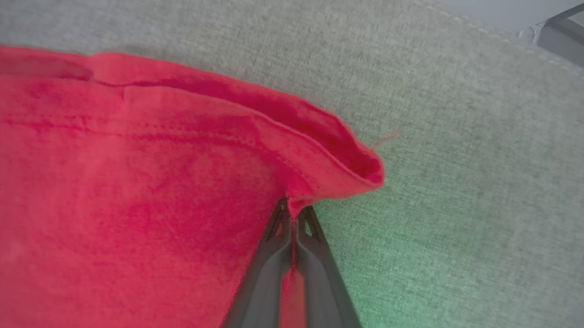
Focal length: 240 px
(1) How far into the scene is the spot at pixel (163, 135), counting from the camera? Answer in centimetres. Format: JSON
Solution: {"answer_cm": 10.9}
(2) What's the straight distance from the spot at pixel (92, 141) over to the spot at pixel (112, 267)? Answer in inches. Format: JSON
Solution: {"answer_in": 2.3}
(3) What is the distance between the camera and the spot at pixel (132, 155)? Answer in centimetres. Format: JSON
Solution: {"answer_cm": 10.7}
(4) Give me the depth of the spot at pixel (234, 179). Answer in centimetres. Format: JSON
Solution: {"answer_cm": 10.5}
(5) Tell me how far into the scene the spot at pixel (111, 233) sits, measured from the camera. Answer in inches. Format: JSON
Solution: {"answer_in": 4.0}
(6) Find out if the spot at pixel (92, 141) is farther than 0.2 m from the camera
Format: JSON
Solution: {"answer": false}
